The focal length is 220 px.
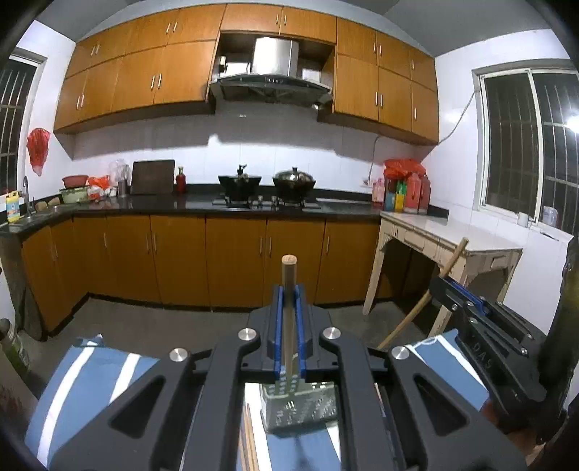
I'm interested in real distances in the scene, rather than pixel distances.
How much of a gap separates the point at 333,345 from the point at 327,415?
1.065ft

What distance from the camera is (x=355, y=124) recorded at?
1677 millimetres

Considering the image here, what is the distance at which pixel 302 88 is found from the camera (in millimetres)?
1285

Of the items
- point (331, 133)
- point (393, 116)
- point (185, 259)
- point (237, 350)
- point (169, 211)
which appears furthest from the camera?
point (331, 133)

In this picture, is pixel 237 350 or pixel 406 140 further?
pixel 406 140

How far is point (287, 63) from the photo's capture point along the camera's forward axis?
1.30 metres

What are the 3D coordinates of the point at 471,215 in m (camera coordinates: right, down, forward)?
(1.478, -0.169, 1.345)

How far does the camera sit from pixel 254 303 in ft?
5.03

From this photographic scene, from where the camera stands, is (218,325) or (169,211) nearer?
(169,211)

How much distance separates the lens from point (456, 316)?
0.12 m

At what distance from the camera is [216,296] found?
1465 millimetres

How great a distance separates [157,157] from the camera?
5.252ft

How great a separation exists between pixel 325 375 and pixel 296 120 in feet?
6.47

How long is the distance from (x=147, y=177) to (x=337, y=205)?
5.324ft

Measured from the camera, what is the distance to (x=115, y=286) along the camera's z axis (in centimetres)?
129.4

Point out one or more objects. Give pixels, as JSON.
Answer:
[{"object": "wooden stick", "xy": [288, 290]}]

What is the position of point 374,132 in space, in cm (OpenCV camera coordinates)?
(80.1, -97.8, 181.9)

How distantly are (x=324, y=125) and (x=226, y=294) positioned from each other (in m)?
1.61
